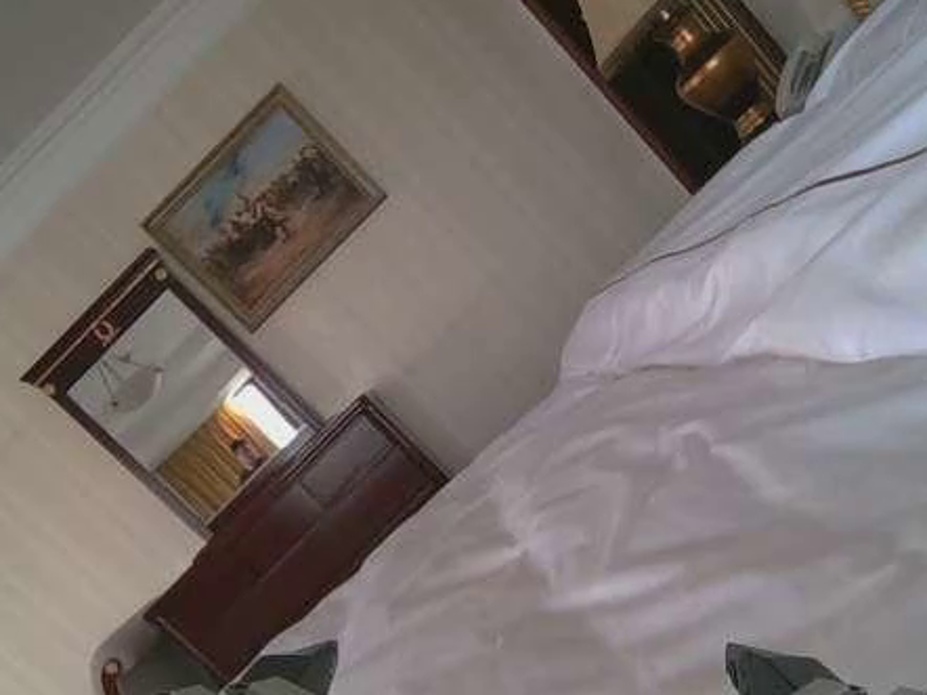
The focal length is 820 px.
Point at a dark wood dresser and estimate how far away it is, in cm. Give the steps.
Pixel: (305, 525)
Edge pixels: (183, 643), (401, 431)
Apparent span = √((401 − 183)² + (643 − 431)²) = 304 px
Actual span ≈ 114.7 cm
Depth = focal length × actual span ÷ apparent span = 820 × 114.7 ÷ 304 = 309.4 cm
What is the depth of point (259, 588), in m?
3.08
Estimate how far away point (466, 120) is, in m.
3.38
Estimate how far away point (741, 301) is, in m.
0.79
